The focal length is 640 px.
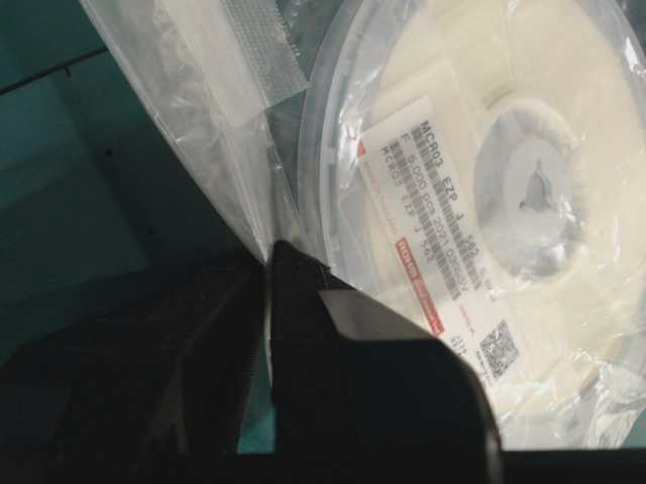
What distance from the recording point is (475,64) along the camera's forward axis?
0.187 m

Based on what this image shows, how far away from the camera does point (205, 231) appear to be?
151mm

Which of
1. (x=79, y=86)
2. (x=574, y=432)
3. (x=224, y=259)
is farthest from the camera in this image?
(x=574, y=432)

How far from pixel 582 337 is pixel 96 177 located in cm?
16.5

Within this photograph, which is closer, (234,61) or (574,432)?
(234,61)

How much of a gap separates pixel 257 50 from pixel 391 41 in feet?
0.128

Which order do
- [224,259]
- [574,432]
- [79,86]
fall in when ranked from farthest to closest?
[574,432]
[224,259]
[79,86]

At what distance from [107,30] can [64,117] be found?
3.2 centimetres

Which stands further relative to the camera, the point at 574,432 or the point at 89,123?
the point at 574,432

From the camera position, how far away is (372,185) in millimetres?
175

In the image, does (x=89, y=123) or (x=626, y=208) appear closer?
(x=89, y=123)

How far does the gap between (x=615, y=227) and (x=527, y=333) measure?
5.4 centimetres

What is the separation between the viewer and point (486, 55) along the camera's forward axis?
0.188m

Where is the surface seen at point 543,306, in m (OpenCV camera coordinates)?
(0.073, 0.021, 0.202)

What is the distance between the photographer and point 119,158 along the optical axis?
13.0cm

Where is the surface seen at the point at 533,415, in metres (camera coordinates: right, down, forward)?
(0.069, 0.055, 0.198)

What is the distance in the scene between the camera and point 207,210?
152mm

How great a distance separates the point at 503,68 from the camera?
19.1cm

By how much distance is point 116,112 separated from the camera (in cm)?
13.8

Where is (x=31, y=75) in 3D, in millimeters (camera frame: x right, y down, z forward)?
(-52, -31, 120)

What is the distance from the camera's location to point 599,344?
0.217 m

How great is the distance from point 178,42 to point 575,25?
127mm

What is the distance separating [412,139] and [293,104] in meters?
0.037
